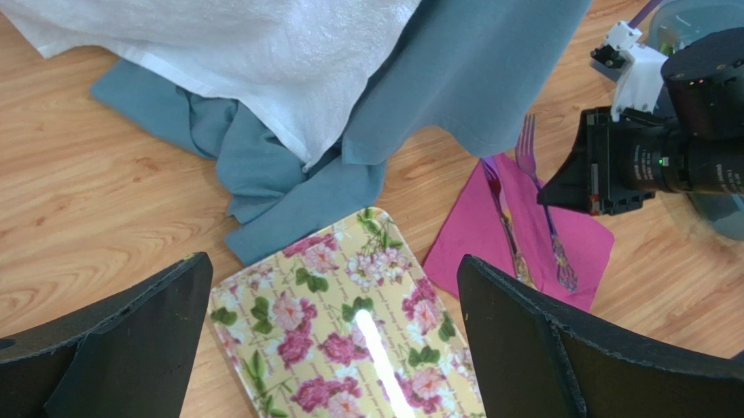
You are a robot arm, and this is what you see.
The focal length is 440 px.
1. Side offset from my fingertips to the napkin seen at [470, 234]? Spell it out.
sixteen centimetres to the right
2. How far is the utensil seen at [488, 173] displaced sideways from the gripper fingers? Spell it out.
nineteen centimetres to the right
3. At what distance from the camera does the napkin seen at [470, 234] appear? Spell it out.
fifty-two centimetres
